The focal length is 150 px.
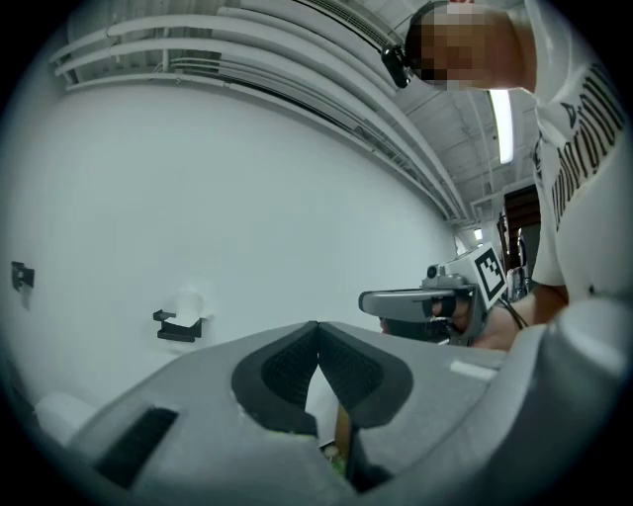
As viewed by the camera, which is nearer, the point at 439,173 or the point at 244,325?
the point at 244,325

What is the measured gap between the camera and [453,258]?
2350mm

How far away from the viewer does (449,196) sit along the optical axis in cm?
169.1

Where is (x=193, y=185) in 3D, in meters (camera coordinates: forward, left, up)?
(0.550, 0.580, 0.314)

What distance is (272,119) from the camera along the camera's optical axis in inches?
32.47

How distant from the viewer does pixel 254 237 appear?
0.668 metres

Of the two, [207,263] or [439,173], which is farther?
[439,173]

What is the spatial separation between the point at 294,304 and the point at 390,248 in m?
0.933

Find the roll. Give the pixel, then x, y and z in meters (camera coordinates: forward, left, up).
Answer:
(189, 300), at (0.477, 0.511, -0.199)

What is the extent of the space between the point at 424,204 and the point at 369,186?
1323mm

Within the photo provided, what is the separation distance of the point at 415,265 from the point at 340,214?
1.065 m

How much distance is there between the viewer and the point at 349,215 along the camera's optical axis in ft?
3.315

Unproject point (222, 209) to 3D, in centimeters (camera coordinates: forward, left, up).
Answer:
(61.0, 43.8, 19.8)

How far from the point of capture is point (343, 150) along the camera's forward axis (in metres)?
1.122

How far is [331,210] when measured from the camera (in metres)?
0.937

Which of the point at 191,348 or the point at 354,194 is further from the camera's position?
the point at 354,194

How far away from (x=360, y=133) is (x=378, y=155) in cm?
29.2

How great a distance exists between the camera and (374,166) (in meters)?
1.312
